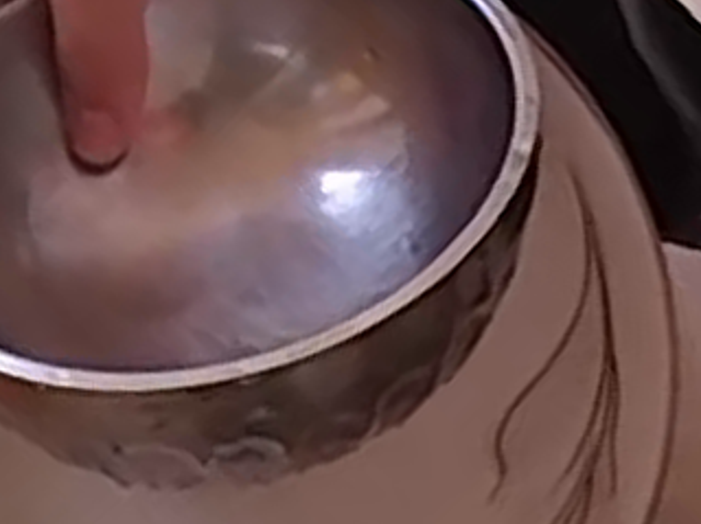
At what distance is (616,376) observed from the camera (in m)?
0.400

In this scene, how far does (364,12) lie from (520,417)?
0.119m

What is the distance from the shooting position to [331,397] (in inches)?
11.72

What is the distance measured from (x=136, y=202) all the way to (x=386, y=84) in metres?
0.063

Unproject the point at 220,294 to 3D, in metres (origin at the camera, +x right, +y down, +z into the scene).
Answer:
(-0.029, 0.007, 0.356)

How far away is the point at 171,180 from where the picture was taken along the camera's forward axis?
0.359m

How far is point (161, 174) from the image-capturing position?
1.178 feet

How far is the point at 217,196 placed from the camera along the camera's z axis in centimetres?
35.8

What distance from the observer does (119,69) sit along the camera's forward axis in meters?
0.369

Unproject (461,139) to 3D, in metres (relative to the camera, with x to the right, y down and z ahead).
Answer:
(0.023, -0.025, 0.338)

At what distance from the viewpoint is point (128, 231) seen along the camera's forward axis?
0.354 m

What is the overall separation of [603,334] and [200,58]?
0.401ft

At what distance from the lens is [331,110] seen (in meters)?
0.349

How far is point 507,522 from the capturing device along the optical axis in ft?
1.320

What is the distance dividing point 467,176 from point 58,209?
8.9cm

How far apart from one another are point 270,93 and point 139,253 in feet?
0.150

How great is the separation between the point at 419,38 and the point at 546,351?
4.13 inches

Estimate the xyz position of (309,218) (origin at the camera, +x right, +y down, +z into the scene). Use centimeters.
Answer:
(-0.9, -1.0, 35.8)
